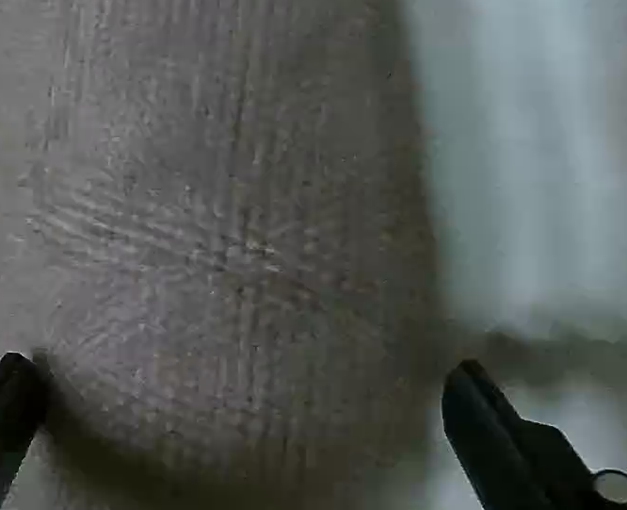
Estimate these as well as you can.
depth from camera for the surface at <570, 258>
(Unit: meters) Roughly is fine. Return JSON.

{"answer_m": 0.14}

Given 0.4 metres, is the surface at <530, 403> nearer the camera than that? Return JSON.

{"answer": true}

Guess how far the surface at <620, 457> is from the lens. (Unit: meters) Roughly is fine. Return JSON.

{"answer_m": 0.13}

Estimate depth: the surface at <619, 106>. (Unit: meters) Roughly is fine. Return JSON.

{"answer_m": 0.13}

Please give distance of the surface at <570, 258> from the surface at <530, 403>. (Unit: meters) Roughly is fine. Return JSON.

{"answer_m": 0.04}

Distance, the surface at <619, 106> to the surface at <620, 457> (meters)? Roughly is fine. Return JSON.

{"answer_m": 0.09}

